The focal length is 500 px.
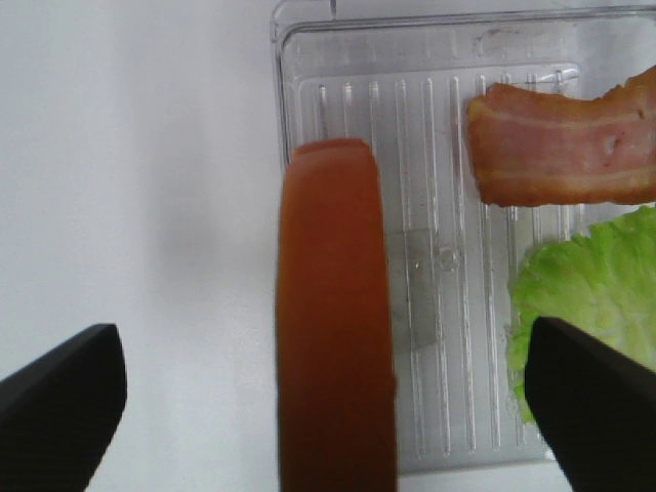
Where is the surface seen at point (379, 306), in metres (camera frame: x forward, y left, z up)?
(0.079, -0.008, -0.013)

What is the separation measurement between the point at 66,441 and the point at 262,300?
0.393 feet

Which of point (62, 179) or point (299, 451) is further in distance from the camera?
point (62, 179)

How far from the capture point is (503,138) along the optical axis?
205mm

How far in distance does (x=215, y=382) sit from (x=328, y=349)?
5.93 inches

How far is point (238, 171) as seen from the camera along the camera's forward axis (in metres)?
0.21

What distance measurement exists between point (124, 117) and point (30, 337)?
0.319ft

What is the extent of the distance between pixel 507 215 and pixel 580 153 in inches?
1.47

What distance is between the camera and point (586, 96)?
21.4 cm

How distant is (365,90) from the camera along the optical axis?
0.21 metres

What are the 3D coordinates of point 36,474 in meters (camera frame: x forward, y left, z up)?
(0.086, 0.049, -0.042)

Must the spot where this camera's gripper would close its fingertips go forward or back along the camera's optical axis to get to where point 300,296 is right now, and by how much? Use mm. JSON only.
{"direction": "back", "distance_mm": 40}

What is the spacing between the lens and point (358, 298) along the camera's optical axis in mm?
80

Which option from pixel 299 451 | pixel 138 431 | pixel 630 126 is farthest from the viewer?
pixel 138 431

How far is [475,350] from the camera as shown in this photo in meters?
0.22

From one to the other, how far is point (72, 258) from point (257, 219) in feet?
0.25

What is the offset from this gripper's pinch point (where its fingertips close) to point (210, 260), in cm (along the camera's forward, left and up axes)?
(9.0, 4.8, 1.6)

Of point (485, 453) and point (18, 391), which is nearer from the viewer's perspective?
point (18, 391)

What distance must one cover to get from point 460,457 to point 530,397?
0.12 meters

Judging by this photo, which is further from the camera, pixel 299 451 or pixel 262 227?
pixel 262 227

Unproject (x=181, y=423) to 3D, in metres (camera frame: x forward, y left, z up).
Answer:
(0.214, 0.060, -0.084)

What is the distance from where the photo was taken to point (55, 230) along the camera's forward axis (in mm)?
206

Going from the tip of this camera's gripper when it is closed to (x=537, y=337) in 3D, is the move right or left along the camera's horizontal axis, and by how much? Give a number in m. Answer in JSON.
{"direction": "right", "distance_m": 0.048}

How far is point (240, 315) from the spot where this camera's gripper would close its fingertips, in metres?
0.10

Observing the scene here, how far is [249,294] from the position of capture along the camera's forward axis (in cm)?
21.2

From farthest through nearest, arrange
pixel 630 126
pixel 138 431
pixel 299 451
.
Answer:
pixel 138 431
pixel 630 126
pixel 299 451

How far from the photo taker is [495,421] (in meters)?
0.22
